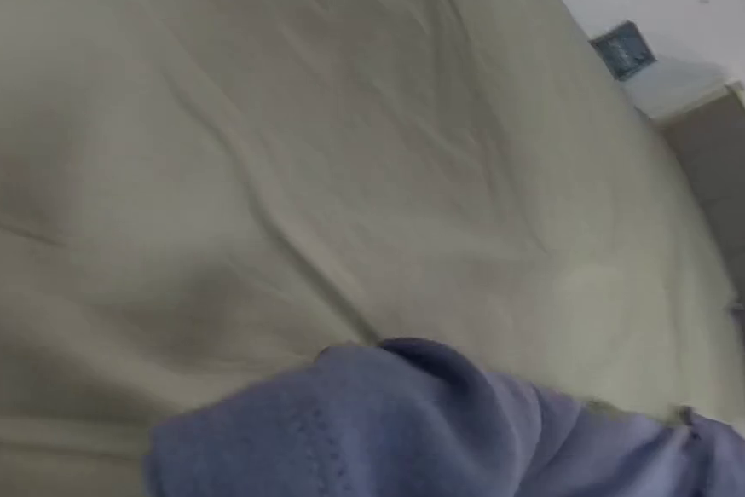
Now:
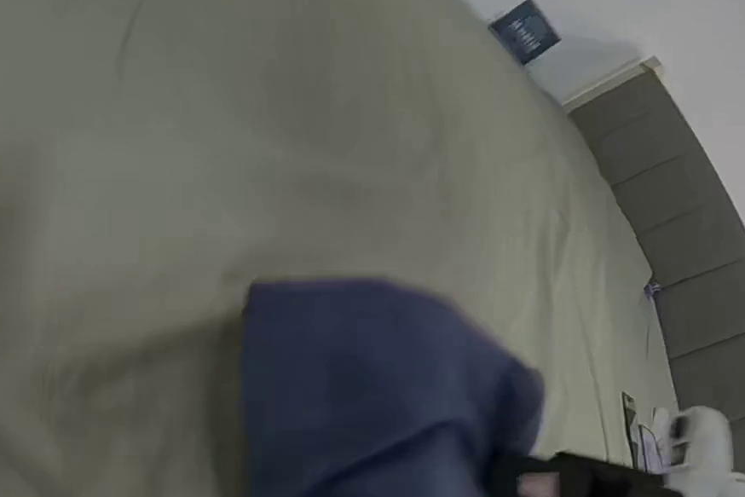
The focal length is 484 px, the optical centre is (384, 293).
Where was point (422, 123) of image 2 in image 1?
[603, 197]
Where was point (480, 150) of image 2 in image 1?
[628, 207]
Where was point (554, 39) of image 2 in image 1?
[650, 59]
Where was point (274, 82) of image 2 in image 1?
[546, 194]
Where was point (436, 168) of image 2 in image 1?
[616, 239]
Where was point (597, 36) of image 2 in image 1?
[689, 58]
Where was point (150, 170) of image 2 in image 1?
[527, 300]
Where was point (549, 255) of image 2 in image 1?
[672, 293]
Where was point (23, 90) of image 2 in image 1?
[460, 246]
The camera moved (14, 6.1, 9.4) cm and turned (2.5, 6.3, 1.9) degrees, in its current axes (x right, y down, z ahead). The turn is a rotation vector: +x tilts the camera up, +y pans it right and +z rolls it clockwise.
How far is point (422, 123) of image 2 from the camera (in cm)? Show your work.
Same point in image 1: (603, 197)
Lens distortion: too large to triangulate
Depth ≈ 40.2 cm
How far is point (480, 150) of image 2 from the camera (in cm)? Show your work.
Same point in image 1: (628, 207)
Lens distortion: too large to triangulate
Depth ≈ 50.4 cm
